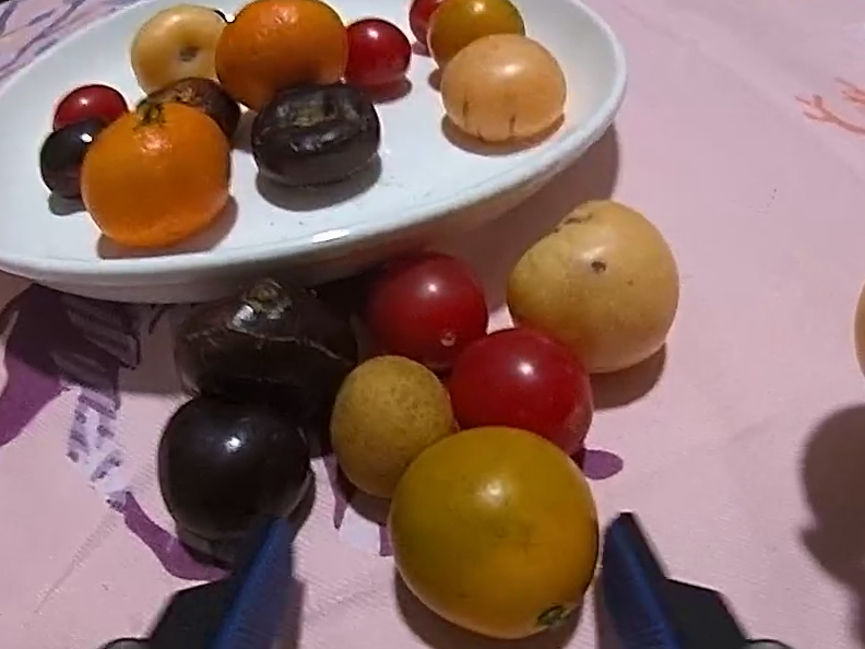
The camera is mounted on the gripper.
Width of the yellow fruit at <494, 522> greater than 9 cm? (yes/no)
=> no
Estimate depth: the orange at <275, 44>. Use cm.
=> 20.3 cm
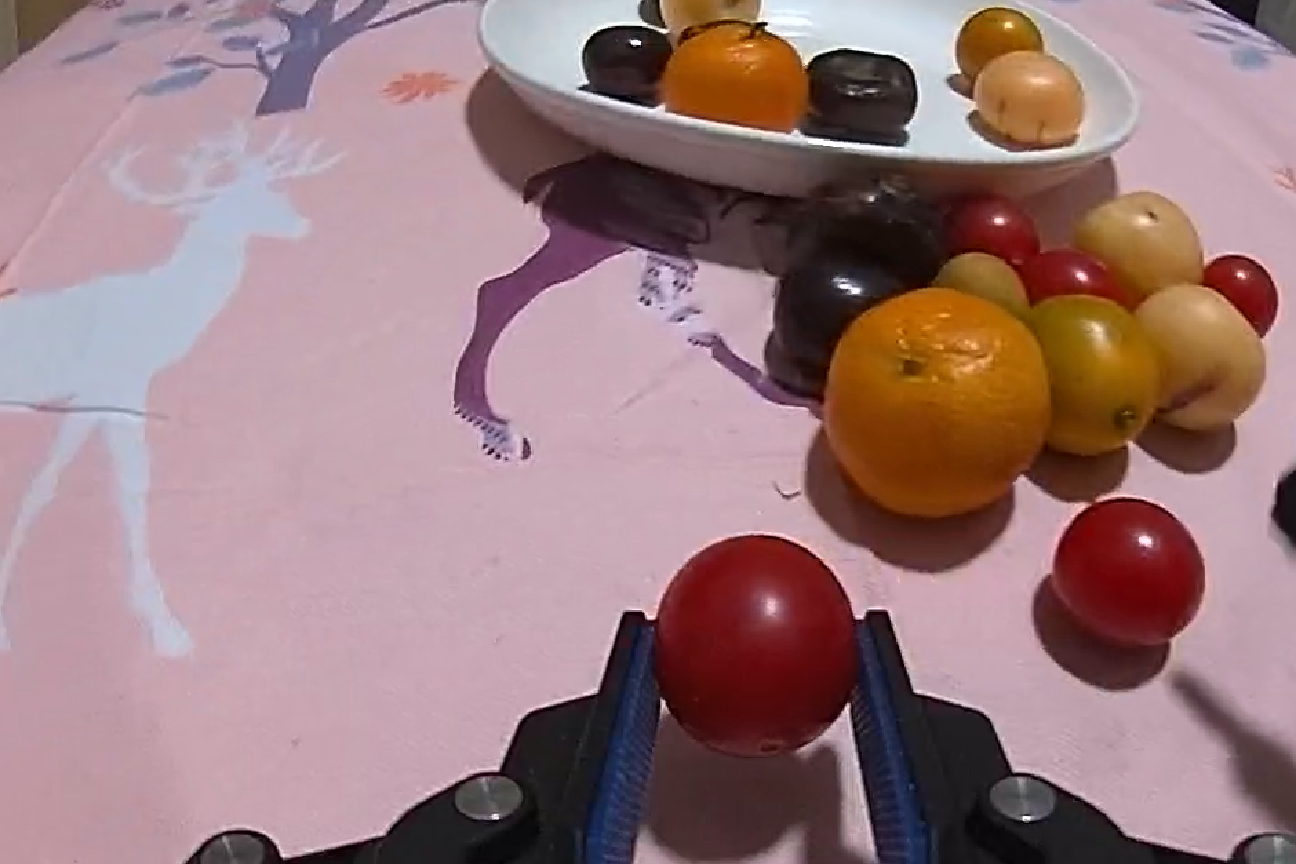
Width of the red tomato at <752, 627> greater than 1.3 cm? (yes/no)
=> yes
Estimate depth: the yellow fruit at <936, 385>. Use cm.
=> 15.5 cm
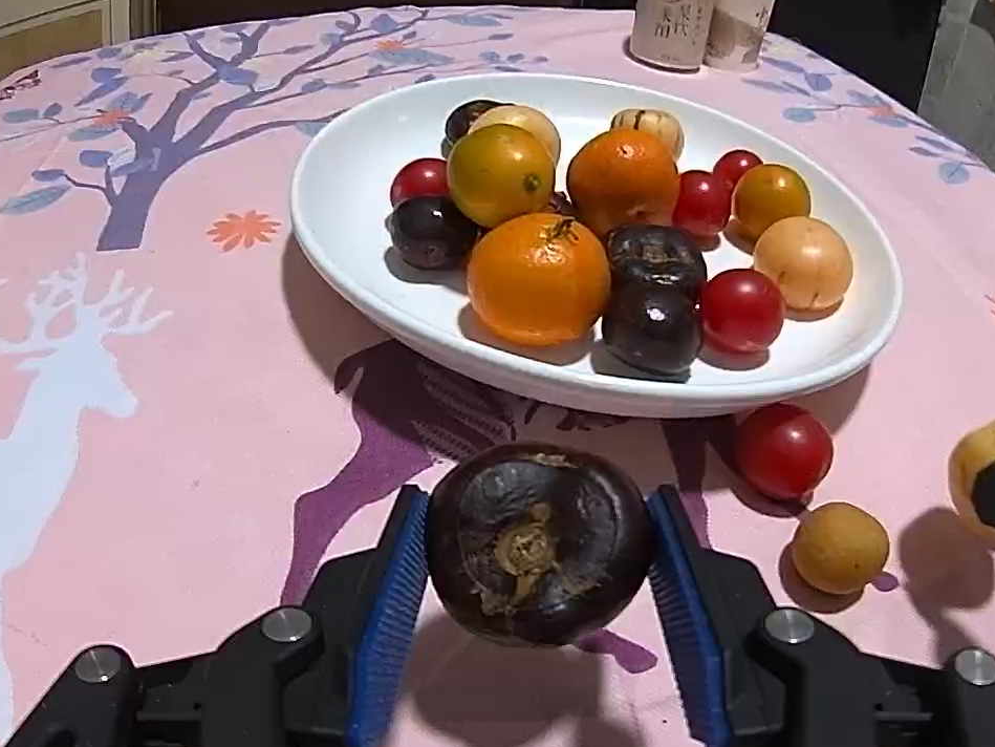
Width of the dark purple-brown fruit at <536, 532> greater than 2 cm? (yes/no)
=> yes
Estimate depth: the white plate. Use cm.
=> 25.1 cm
